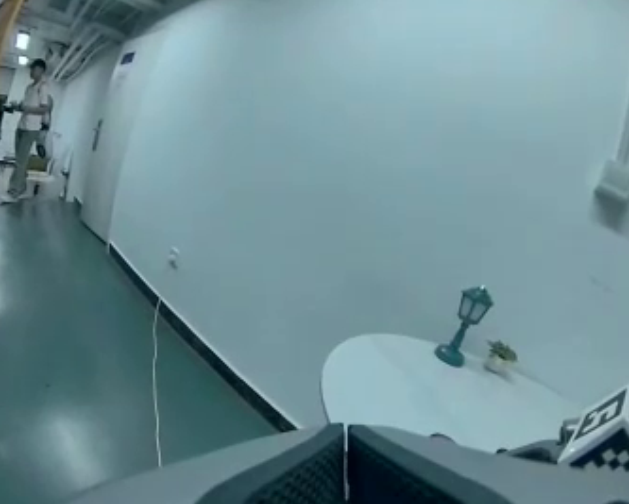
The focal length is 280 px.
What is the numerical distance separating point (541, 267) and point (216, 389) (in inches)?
56.48

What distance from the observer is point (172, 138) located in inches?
69.78

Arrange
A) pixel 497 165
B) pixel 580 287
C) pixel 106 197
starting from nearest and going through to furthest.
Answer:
pixel 580 287 → pixel 497 165 → pixel 106 197

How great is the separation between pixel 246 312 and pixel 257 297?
10.8 cm

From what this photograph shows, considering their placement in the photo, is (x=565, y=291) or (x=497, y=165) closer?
(x=565, y=291)

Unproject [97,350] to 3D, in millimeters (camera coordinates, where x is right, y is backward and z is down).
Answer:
(-1124, -1241, 471)

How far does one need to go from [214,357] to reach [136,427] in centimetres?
54.5

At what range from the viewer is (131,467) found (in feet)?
2.447

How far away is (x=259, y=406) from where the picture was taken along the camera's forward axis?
3.989 ft

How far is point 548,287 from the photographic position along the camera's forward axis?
62.1 centimetres

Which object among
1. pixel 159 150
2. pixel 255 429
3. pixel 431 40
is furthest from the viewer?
pixel 159 150

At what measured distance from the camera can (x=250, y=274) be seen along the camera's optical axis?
1268 mm

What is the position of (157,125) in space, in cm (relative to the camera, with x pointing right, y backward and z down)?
(-115.6, -193.8, -94.2)

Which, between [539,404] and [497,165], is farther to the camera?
[497,165]

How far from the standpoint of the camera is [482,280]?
0.728 meters

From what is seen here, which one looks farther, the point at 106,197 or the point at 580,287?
the point at 106,197

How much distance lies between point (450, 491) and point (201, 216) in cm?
161.8

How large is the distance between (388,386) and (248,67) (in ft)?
5.224

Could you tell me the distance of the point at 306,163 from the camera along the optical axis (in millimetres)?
1109

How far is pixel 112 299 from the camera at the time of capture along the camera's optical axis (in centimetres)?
173.7

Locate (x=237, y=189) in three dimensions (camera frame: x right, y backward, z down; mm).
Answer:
(-368, -1346, -298)

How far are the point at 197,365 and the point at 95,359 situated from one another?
1.705 feet

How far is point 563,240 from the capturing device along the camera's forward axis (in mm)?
604
